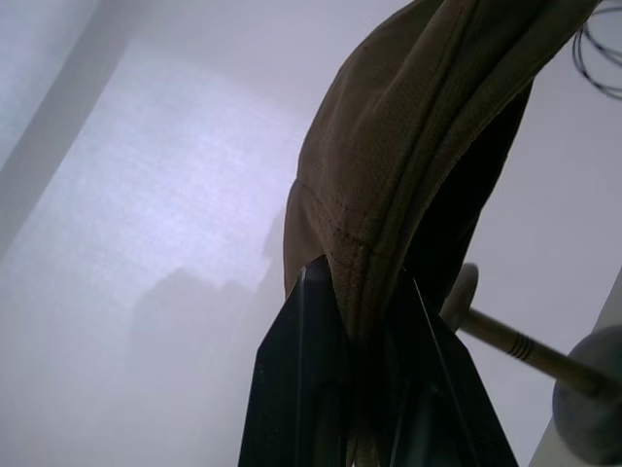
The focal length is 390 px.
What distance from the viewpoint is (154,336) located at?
49.4 cm

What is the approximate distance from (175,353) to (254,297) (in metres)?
0.126

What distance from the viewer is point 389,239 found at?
68mm

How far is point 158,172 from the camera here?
51.3 cm

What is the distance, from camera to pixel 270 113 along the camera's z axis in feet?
1.664

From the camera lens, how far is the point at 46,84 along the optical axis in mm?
538

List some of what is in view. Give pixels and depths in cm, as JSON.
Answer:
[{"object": "cap", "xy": [418, 146], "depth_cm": 6.6}]

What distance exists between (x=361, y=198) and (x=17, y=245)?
2.013 feet

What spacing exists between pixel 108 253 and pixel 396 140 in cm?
52.6

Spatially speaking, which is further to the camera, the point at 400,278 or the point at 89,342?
the point at 89,342

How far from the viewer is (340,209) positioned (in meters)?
0.073

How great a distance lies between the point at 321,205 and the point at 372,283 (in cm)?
2.4

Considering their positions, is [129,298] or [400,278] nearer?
[400,278]

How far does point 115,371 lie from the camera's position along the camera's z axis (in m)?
0.496

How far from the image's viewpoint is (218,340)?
48.7 centimetres

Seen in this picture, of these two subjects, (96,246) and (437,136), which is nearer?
(437,136)

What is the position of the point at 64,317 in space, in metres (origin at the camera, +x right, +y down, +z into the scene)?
(-0.331, 0.110, 0.507)

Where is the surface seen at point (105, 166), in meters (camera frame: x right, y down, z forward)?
(-0.282, -0.094, 0.518)
